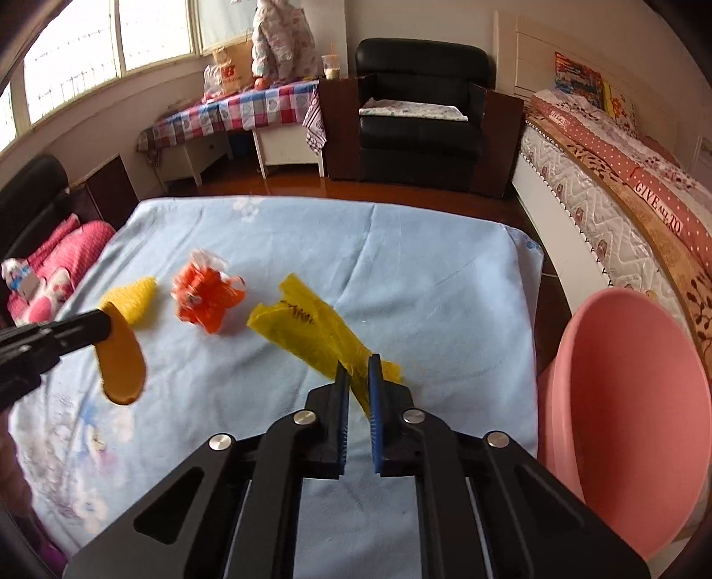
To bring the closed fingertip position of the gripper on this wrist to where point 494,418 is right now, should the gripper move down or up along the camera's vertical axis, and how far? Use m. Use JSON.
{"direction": "down", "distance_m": 0.037}

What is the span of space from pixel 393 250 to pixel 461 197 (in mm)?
1168

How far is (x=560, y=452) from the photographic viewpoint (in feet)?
0.302

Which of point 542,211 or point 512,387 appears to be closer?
point 512,387

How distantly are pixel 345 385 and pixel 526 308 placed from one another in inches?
5.99

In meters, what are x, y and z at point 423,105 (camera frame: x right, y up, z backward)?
(0.332, 0.948, -1.122)

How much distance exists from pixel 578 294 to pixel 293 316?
32.11 inches

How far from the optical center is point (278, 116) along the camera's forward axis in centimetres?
111.3

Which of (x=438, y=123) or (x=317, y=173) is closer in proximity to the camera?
(x=438, y=123)

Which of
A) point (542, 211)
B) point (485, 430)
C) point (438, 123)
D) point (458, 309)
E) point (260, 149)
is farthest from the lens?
point (260, 149)

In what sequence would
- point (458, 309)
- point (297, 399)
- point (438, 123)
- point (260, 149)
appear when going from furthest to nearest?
point (260, 149)
point (438, 123)
point (458, 309)
point (297, 399)

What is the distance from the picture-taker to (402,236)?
244mm

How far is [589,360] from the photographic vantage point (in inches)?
7.85

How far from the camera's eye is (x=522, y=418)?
0.418ft

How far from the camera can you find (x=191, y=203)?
0.306m

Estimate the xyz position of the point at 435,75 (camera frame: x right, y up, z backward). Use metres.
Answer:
(0.452, 1.262, -1.164)

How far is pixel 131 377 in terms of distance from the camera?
11.7 centimetres

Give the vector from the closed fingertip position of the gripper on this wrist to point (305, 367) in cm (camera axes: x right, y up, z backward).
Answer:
(-3.4, -1.1, -4.1)

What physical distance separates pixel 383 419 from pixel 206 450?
0.055 meters

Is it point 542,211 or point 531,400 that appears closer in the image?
point 531,400

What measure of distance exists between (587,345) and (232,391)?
0.288 metres

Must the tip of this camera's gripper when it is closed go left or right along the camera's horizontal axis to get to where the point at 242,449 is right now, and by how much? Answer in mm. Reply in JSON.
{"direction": "left", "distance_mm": 35}

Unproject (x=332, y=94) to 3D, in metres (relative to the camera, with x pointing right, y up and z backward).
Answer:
(-0.113, 0.879, -0.978)

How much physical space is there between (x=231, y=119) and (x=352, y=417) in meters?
1.551

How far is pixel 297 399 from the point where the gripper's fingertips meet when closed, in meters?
0.054

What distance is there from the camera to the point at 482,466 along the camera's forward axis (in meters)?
0.061

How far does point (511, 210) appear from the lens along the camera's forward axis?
3.741 ft
